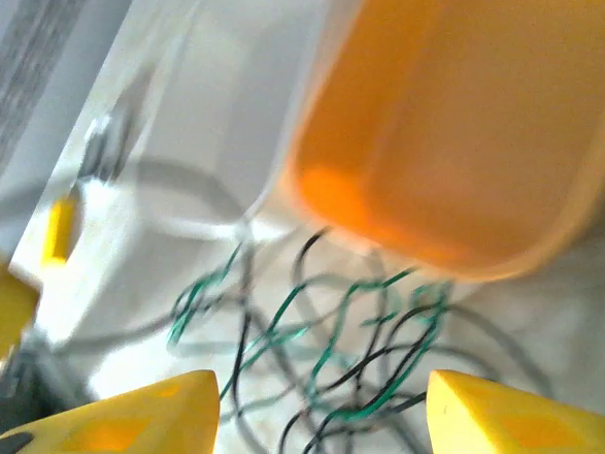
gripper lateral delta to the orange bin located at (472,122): 9.7 cm to the right
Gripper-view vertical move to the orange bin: Up
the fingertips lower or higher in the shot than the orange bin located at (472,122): Lower
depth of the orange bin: 25.8 cm
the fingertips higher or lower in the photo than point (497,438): Higher
